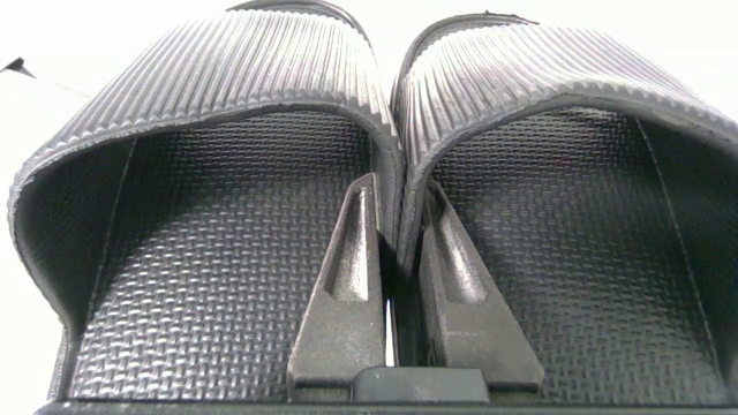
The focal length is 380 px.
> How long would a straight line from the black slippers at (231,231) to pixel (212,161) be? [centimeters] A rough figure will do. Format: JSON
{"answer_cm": 4}
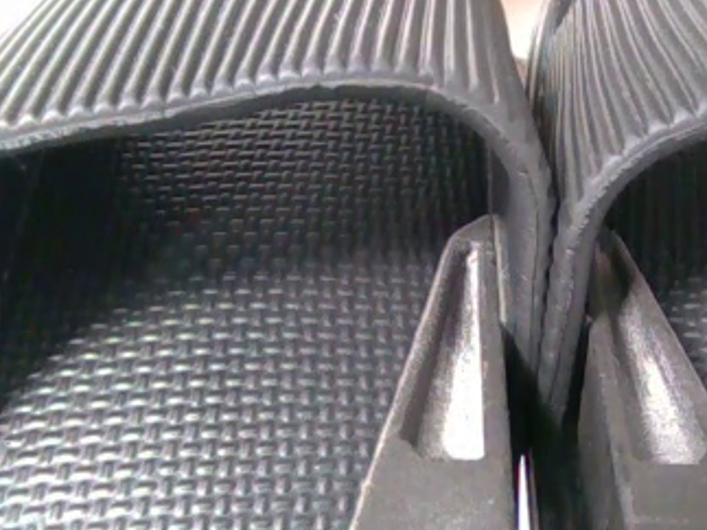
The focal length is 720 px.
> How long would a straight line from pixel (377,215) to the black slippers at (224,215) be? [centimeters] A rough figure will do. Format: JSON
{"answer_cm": 4}
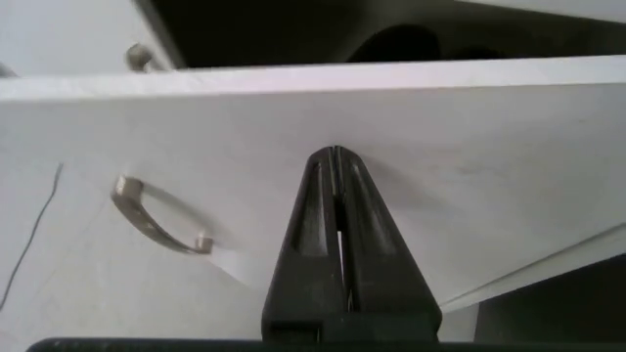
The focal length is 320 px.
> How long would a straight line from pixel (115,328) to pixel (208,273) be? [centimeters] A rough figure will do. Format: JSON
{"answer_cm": 28}
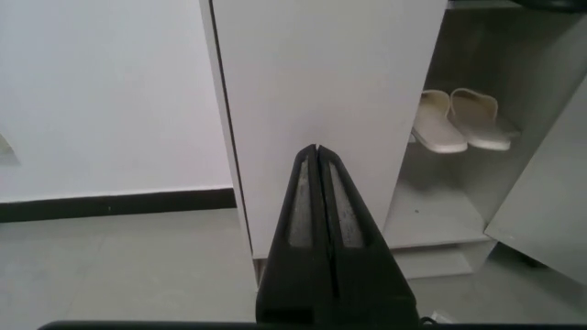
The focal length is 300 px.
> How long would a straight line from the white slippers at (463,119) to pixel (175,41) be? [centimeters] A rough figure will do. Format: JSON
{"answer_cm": 52}
